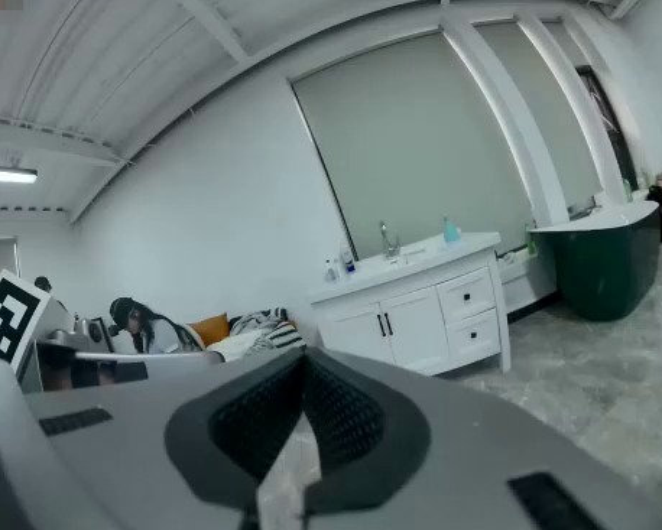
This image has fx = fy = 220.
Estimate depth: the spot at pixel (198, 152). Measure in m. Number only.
1.66
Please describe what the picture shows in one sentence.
A tilted, wide-angle view over a gripper shows a white-walled room with a white sink cabinet, a dark green tub, covered windows, and a person with long dark hair near some bedding.
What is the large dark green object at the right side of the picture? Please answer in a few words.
A freestanding bathtub
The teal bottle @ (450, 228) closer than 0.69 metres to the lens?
no
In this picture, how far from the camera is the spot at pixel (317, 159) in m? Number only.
1.52
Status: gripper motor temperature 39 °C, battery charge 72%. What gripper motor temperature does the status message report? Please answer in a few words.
39 °C
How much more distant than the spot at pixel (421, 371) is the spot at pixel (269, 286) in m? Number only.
0.58
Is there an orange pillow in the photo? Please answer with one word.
Yes
